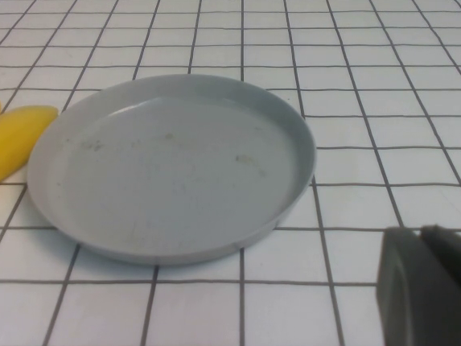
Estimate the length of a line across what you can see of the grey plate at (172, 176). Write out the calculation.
Real size ≈ 19.1 cm
Edge pixels: (27, 170), (313, 170)
Apparent size = 313 - 27 = 286 px
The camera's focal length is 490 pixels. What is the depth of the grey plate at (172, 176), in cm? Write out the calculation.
Distance from the camera = focal length × real size / apparent size = 490 × 19.1 / 286 = 32.7 cm
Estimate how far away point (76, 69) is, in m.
0.475
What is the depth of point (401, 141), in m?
0.389
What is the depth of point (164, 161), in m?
0.360
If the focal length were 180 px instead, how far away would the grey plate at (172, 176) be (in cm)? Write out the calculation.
Distance from the camera = focal length × real size / apparent size = 180 × 19.1 / 286 = 12.0 cm
